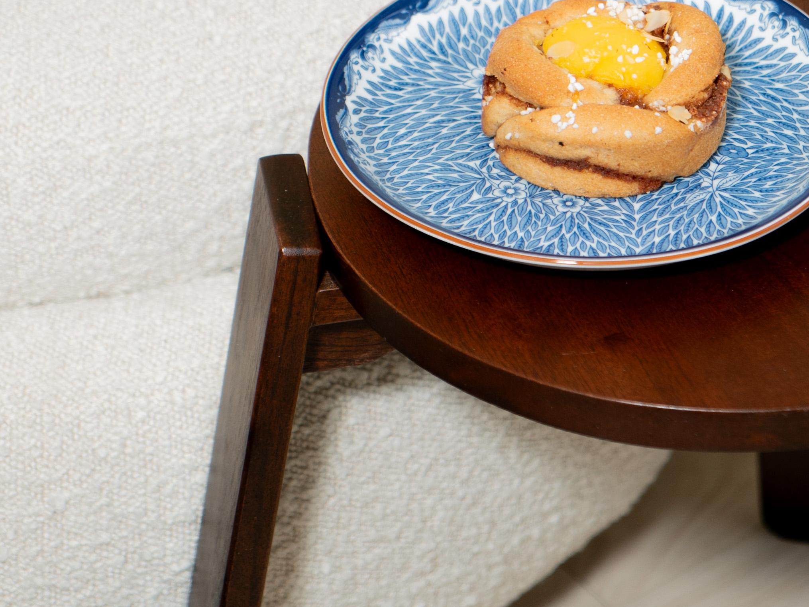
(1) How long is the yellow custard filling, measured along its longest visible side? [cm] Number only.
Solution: 4.9
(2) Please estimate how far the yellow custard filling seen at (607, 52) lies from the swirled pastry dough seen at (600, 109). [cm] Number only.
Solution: 4.5
